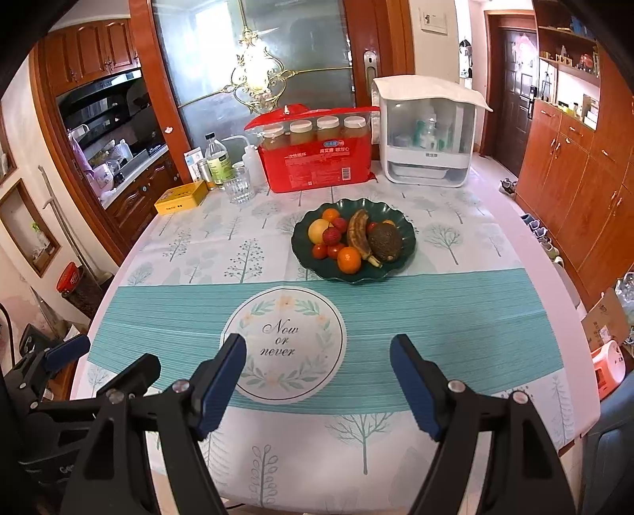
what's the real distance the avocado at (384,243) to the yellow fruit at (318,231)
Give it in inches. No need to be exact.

Approximately 5 in.

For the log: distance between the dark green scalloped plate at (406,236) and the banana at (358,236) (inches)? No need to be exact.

It's about 4 in.

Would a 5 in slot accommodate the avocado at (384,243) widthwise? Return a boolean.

True

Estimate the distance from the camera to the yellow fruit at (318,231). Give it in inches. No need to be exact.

Roughly 18 in from the viewpoint.

